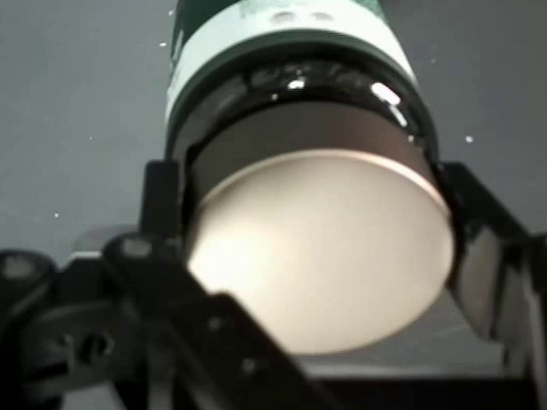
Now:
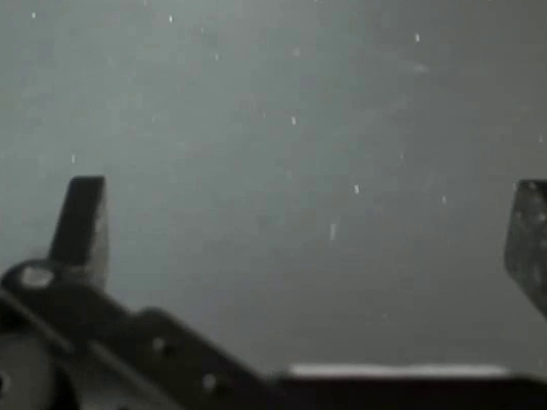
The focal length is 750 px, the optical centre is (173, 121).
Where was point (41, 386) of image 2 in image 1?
on the gripper
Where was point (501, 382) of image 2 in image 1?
on the gripper
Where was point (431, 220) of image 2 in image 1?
out of view
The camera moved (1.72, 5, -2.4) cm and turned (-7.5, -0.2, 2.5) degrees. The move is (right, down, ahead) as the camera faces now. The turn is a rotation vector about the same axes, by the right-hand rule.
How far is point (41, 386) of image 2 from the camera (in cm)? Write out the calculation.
Match in image 1: it moves with the camera, so can't triangulate
Depth by eye ≈ 11.6 cm
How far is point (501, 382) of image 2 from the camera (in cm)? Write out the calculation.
Match in image 1: it moves with the camera, so can't triangulate
Depth by eye ≈ 9.6 cm
